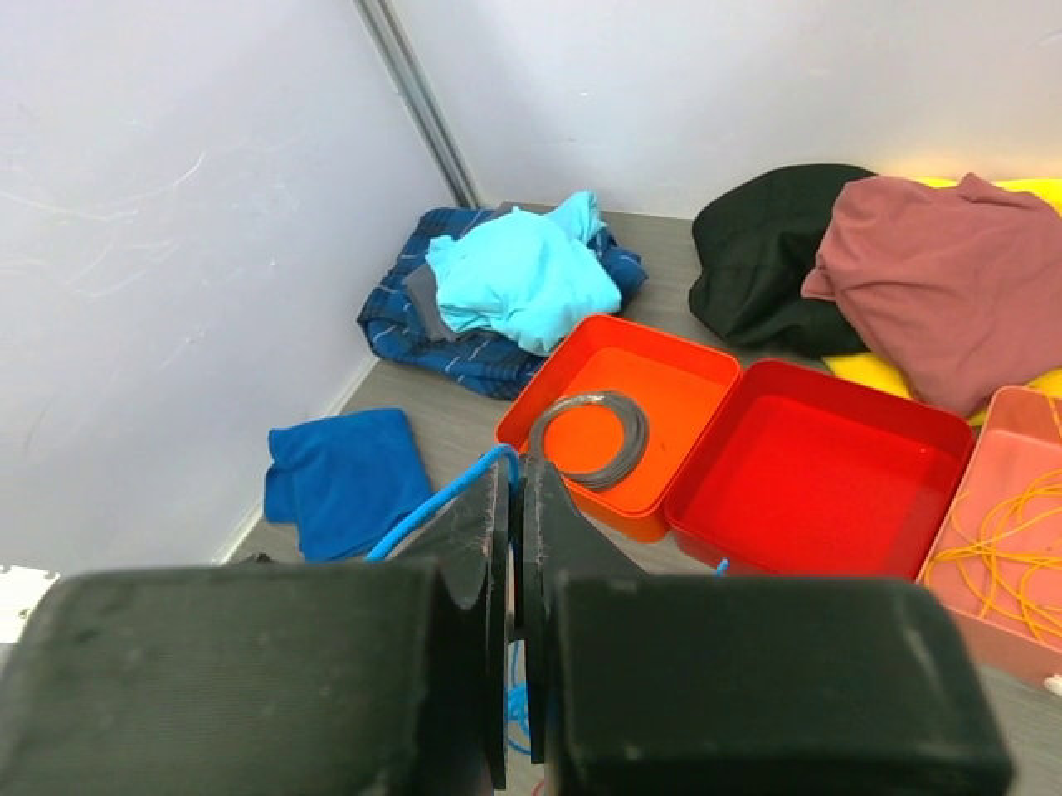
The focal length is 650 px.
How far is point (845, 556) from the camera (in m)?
0.516
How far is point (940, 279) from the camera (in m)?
0.506
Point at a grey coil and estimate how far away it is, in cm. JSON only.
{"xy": [628, 413], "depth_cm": 65.8}
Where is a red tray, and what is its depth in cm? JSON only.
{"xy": [820, 473], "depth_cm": 56.3}
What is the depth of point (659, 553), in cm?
57.1
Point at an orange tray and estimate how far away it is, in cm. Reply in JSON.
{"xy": [681, 380], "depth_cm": 66.8}
